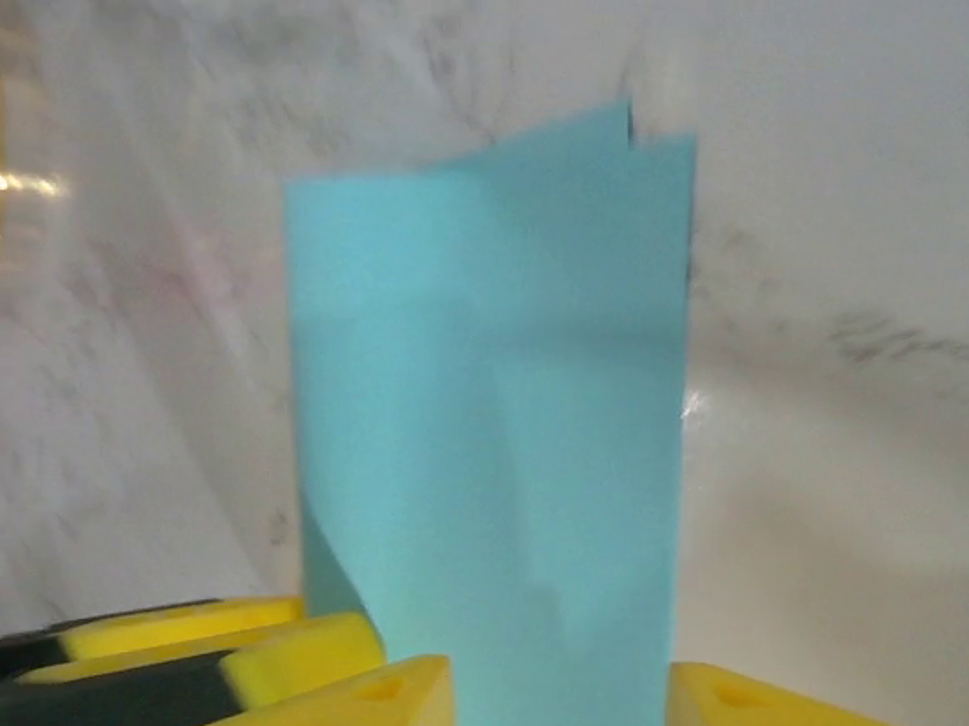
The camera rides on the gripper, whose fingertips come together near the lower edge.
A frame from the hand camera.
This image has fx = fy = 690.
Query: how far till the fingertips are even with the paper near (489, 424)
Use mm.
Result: 59 millimeters in the pointing direction.
